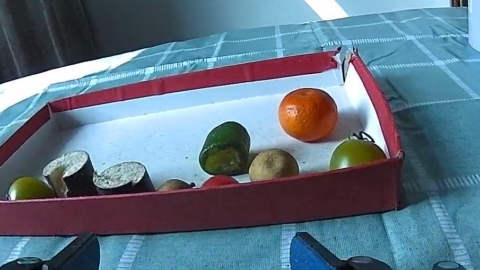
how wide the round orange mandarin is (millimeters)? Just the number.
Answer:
44
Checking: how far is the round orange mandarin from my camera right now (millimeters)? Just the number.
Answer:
266
